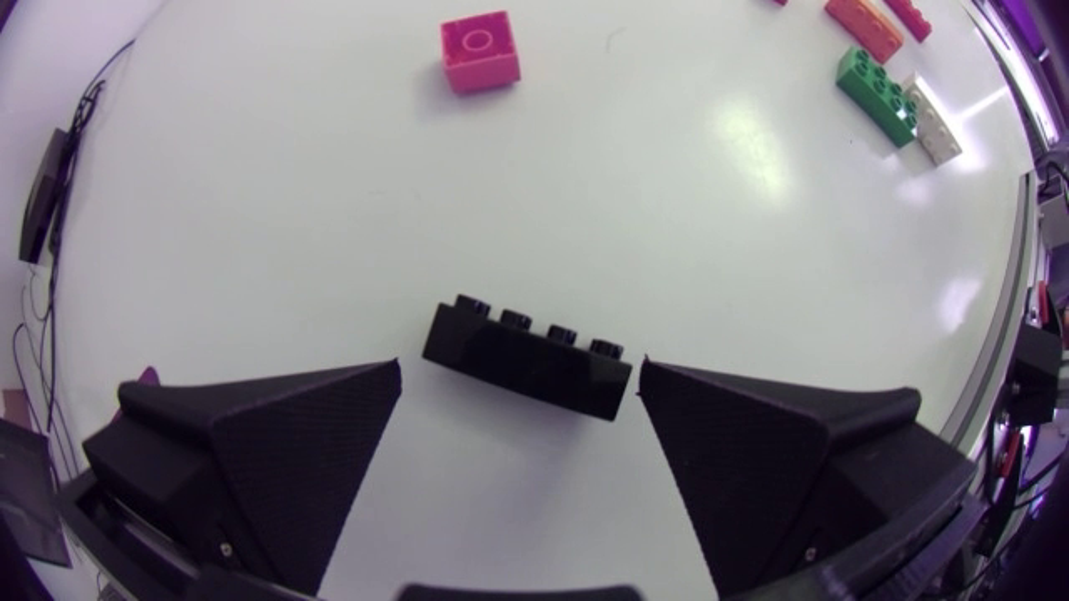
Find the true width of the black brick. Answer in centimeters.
1.9 cm
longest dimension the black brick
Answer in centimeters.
6.3 cm
